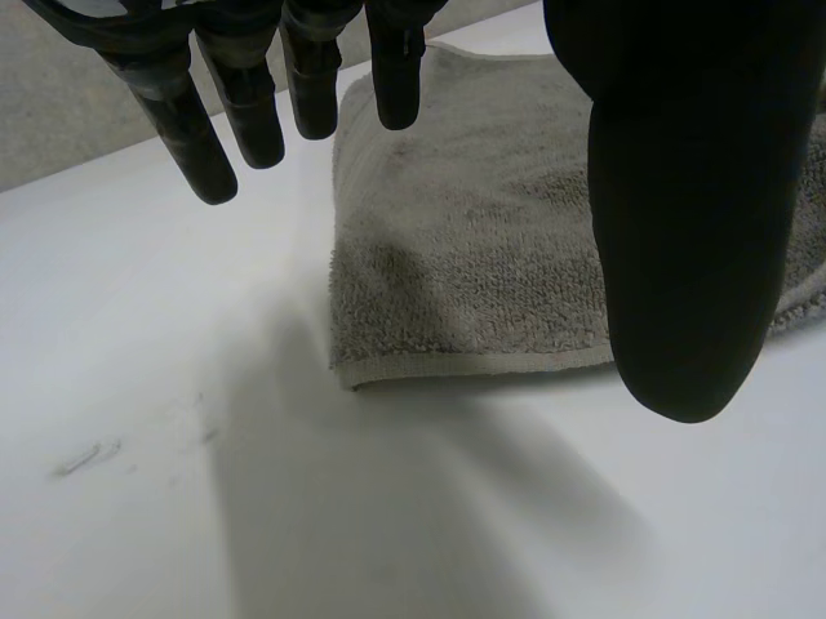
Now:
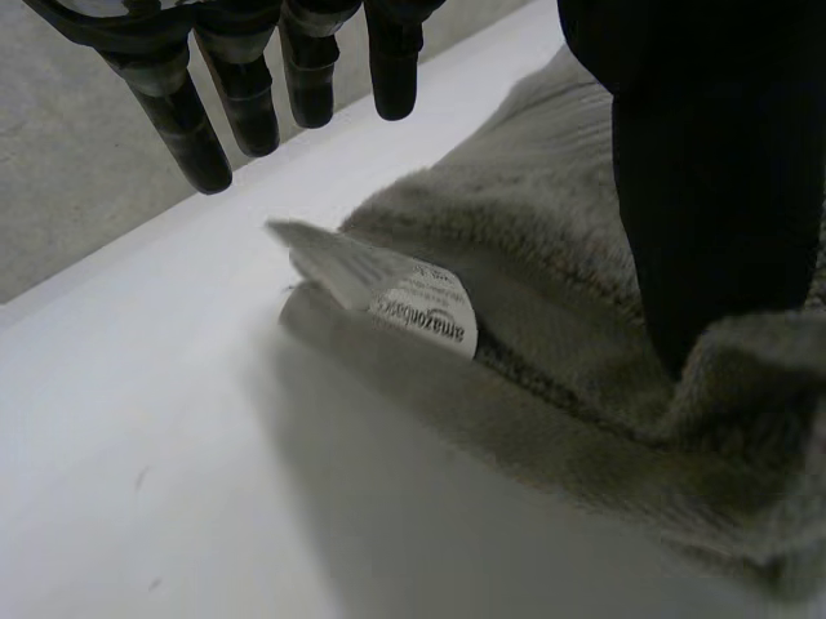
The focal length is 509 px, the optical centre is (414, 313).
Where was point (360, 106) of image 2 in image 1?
[470, 33]
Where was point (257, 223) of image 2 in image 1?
hidden
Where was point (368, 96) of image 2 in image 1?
[476, 24]
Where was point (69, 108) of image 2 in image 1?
out of view
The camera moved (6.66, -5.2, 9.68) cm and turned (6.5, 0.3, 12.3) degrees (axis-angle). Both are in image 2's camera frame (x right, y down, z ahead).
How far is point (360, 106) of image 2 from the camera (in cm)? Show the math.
In image 1: (470, 33)
Lens distortion: small
Without the rotation = (470, 33) rotated by (-6.5, -0.3, -12.3) degrees = (413, 99)
Parallax in x = 413 − 360 = 53 px
Pixels from centre = 413 − 414 = -1 px
Depth = (focal length × move right − pixels from centre × move ahead) ÷ parallax = (509 × 6.66 − (-1) × 9.68) ÷ 53 = (3389.94 − (-9.68)) ÷ 53 = 3399.62 ÷ 53 = 64.1 cm
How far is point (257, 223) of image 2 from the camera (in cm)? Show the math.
In image 1: hidden, so can't triangulate
Depth ≈ 37.8 cm
